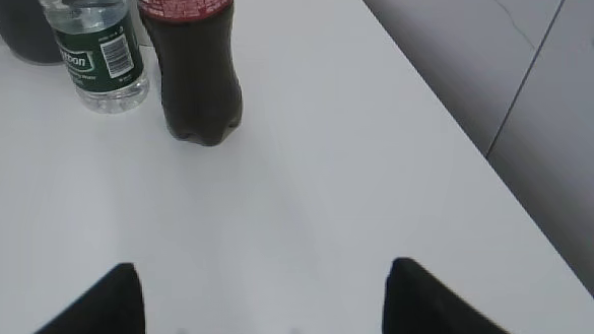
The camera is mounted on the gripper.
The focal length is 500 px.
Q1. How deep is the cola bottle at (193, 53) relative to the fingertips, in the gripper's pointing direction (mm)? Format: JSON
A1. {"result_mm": 217}

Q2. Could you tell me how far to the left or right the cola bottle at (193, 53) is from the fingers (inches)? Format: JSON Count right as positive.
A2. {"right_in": -1.6}

